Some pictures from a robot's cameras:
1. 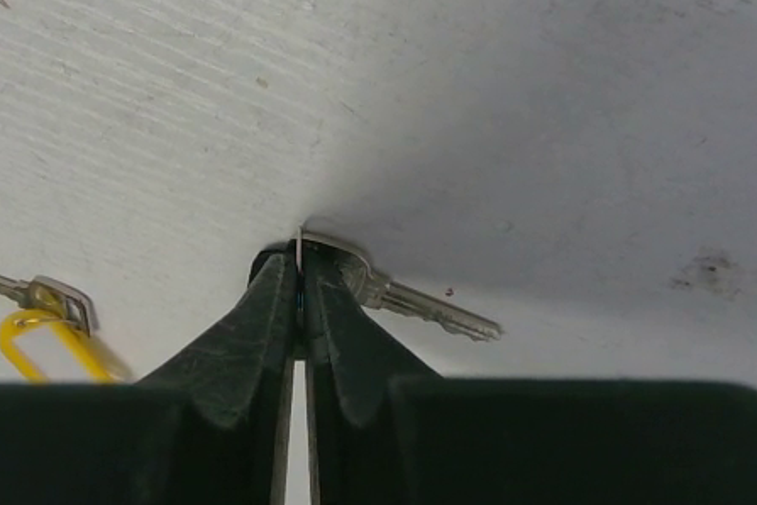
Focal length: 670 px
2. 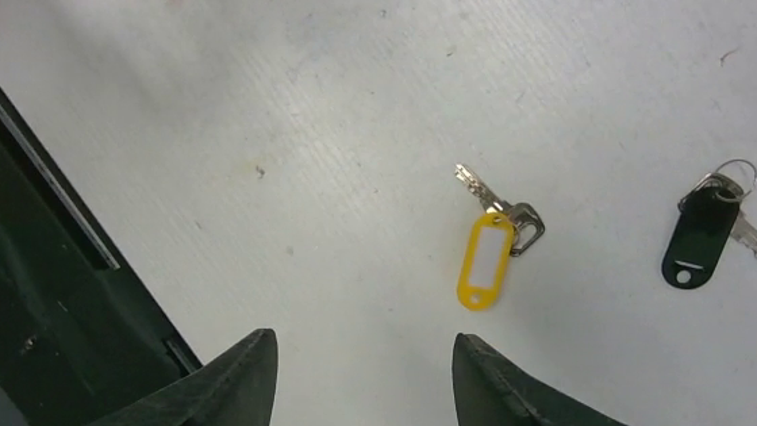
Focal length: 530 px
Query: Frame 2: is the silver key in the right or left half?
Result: Right
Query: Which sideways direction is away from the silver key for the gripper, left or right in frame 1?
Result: Right
